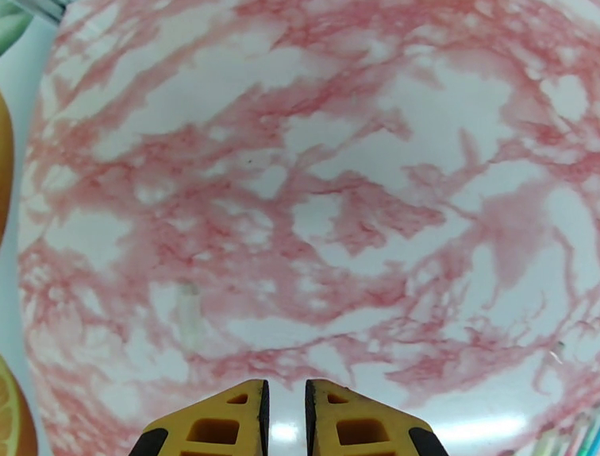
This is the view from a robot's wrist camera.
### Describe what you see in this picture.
A pink-and-white marbled surface fills most of the view, with yellow and black gripper fingers at the bottom and parts of orange, fruit-like shapes along the left edge.

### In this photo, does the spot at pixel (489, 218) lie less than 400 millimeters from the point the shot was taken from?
Yes

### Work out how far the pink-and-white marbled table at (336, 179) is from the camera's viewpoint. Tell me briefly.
Measured from the camera, the pink-and-white marbled table at (336, 179) is 195 millimeters away.

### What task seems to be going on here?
No clear task is visible.

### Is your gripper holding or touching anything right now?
No, there is nothing between your gripper's fingers.

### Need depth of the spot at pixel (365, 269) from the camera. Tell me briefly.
The range from the camera to the spot at pixel (365, 269) is 189 millimeters.

